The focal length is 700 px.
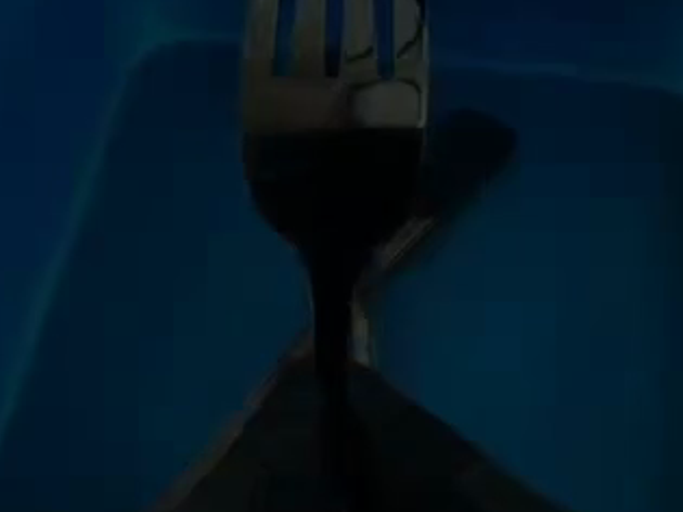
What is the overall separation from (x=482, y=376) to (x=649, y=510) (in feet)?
0.144

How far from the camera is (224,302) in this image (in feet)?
0.569

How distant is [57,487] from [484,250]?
0.382ft

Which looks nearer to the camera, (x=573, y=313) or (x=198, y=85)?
(x=573, y=313)

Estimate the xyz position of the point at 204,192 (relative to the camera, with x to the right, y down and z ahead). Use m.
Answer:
(-0.037, -0.017, 0.187)

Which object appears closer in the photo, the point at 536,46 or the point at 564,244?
the point at 564,244

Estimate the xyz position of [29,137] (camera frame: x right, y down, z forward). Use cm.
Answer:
(-7.6, -2.9, 16.7)

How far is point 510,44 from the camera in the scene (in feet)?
0.671

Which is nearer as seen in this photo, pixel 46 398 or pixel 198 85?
pixel 46 398

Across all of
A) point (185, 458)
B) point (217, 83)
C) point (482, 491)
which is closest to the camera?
point (482, 491)

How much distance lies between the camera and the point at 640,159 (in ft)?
0.630

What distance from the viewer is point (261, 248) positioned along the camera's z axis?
0.591ft

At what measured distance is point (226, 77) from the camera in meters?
0.205

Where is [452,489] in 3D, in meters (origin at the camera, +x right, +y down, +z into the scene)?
(0.011, 0.023, 0.068)

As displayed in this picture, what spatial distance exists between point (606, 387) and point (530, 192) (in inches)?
2.09

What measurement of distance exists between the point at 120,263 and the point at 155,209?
0.058 feet

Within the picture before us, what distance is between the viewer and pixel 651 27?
0.623 feet

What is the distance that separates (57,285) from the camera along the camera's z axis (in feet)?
0.574

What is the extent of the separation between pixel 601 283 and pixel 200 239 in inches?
3.95

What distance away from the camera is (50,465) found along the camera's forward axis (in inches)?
6.07

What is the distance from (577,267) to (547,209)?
1.8 cm

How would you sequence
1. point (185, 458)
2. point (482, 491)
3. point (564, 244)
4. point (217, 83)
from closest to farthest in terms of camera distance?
point (482, 491) < point (185, 458) < point (564, 244) < point (217, 83)

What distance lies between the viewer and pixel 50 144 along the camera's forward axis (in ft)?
0.574
